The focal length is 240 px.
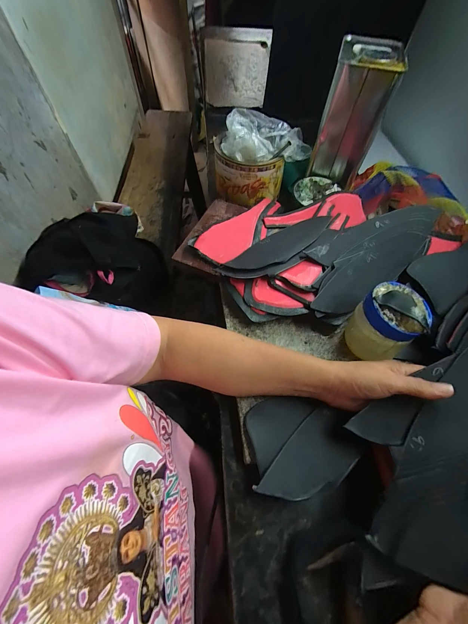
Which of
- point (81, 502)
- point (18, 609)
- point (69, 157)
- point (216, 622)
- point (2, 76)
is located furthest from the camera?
point (69, 157)

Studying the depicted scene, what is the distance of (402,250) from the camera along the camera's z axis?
1.275 feet

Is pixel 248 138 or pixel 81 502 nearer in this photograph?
pixel 81 502

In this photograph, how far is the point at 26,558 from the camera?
138 millimetres

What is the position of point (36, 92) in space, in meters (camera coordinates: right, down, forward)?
(-0.550, -0.611, 0.678)

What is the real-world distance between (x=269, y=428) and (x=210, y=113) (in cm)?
86.8

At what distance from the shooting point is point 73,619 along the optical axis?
151mm

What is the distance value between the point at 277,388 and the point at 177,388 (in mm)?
189

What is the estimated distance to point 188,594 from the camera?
0.261 meters

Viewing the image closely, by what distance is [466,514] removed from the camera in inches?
8.15

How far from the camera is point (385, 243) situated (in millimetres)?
390

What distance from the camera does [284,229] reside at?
0.444 meters

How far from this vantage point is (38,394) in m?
0.176

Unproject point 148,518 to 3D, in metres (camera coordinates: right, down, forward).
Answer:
(-0.079, 0.192, 0.227)

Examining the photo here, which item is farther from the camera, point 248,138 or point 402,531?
point 248,138

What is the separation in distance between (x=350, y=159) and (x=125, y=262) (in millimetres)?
559

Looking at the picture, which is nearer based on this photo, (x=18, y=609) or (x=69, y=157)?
(x=18, y=609)

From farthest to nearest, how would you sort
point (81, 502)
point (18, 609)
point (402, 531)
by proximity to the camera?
point (402, 531) > point (81, 502) > point (18, 609)

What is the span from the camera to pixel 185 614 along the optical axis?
24.8 centimetres

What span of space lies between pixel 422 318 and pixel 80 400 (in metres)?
0.352

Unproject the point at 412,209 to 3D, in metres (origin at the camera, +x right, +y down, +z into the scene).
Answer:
(0.294, -0.169, 0.402)

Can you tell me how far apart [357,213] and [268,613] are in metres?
0.578

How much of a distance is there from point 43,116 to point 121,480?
97.2 cm
